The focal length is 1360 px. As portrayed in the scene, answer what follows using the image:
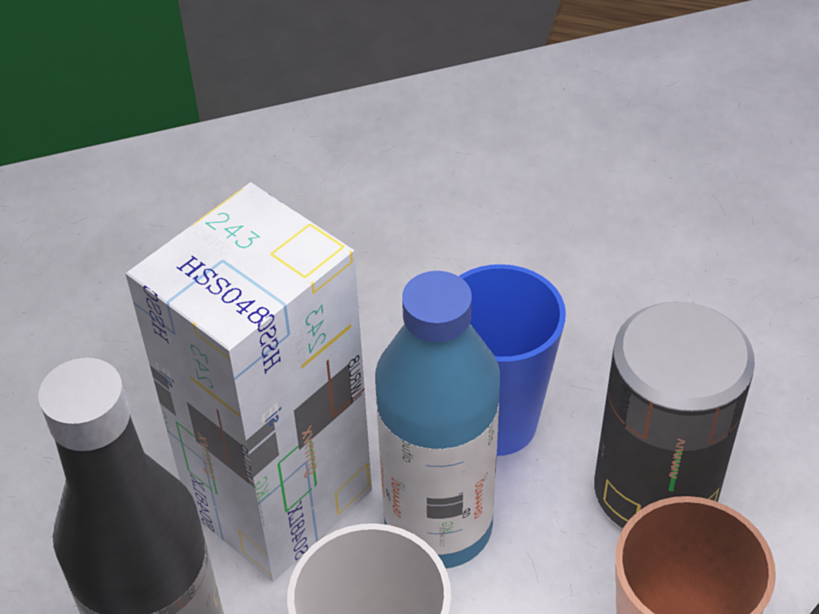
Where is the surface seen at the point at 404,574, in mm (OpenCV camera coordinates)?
(-2, 126, 643)

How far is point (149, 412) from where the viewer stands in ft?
2.546

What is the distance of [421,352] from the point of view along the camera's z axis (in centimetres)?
59.7

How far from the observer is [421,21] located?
232.9cm

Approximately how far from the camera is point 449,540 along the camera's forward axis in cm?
68.6

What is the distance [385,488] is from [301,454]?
51 mm

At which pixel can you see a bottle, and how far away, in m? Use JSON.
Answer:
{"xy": [120, 505], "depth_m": 0.527}

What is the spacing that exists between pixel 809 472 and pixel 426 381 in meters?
0.257

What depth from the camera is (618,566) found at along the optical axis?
1.938 ft

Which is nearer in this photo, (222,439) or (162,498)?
(162,498)

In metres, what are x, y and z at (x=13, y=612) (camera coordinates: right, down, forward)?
(-0.201, 0.156, 0.695)

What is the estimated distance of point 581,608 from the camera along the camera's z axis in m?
0.690

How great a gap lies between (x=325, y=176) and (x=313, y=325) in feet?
1.030

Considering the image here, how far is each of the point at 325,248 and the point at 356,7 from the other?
1.831 meters

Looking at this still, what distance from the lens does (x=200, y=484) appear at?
0.690 meters

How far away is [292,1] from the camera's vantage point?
7.784 feet

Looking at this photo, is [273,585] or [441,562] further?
[273,585]

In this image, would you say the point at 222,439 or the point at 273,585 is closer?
the point at 222,439
